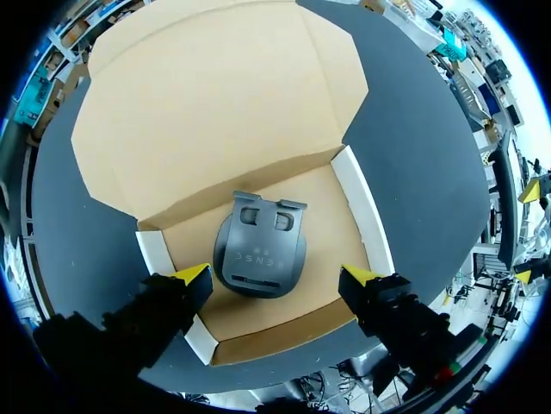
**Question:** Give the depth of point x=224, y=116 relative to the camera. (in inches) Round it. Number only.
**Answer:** 4

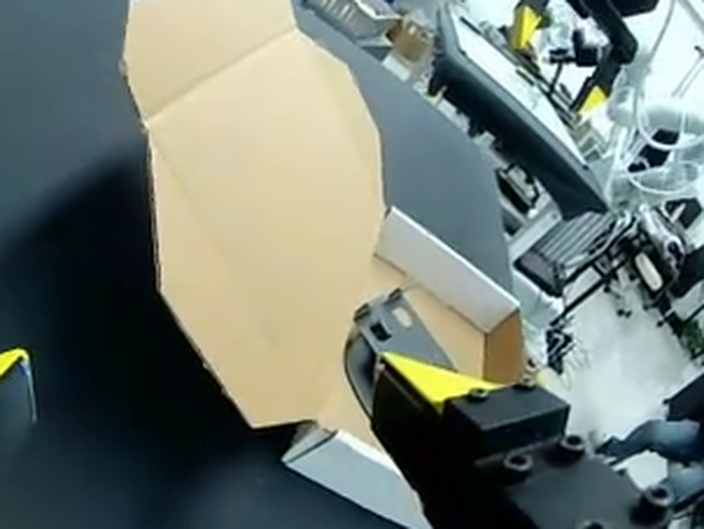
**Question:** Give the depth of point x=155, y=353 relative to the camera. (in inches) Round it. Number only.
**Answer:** 8

